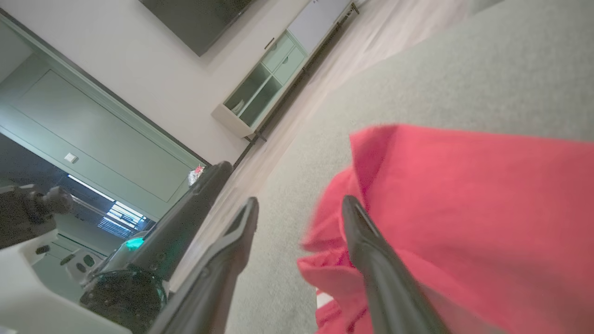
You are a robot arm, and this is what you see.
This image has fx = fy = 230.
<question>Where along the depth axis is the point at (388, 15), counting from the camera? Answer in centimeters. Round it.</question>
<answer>The camera is 178 centimeters from the point at (388, 15).</answer>
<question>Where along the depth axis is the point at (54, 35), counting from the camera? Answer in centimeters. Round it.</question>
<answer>The camera is 167 centimeters from the point at (54, 35).</answer>
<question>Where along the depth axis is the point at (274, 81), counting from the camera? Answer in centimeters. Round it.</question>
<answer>The camera is 220 centimeters from the point at (274, 81).</answer>
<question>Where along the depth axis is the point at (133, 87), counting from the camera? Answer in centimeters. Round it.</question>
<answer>The camera is 199 centimeters from the point at (133, 87).</answer>
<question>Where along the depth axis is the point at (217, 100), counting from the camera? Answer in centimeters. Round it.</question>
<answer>The camera is 233 centimeters from the point at (217, 100).</answer>
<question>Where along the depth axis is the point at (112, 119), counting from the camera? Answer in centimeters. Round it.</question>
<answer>The camera is 216 centimeters from the point at (112, 119).</answer>
